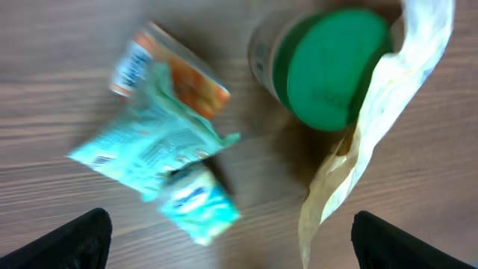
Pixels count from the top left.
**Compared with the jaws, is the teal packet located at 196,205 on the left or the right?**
Left

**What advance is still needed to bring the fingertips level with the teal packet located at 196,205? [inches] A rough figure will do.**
Around 4 in

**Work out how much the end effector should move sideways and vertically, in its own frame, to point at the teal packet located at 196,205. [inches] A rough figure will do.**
1 in left; 3 in down

